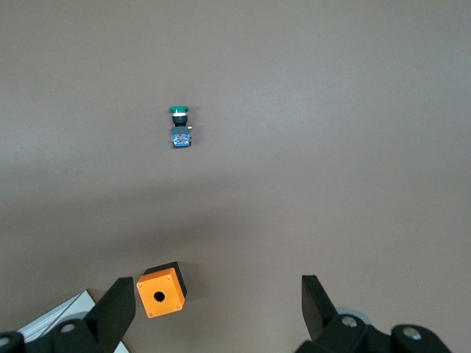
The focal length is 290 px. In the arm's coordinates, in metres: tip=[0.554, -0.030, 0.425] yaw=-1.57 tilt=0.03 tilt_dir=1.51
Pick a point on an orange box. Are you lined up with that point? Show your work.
Orange box: at (160, 286)
Spot straight below the gripper: (235, 182)
Error right in the picture ~ -0.147 m
Error up in the picture ~ -0.196 m
Picture right, in the arm's axes = (cos(yaw), sin(yaw)) = (cos(-1.57), sin(-1.57)) = (0.001, -1.000)
Picture up, in the arm's axes = (-sin(yaw), cos(yaw)) = (1.000, 0.001)
Move = error right * picture right + error up * picture up = -0.147 * (0.001, -1.000) + (-0.196) * (1.000, 0.001) = (-0.196, 0.147) m
New position = tip + move = (0.554, -0.030) + (-0.196, 0.147) = (0.358, 0.117) m
Distance to move = sqrt((-0.196)**2 + 0.147**2) = 0.245 m
Lined up (within 0.02 m)? 0.245 >= 0.02, so no
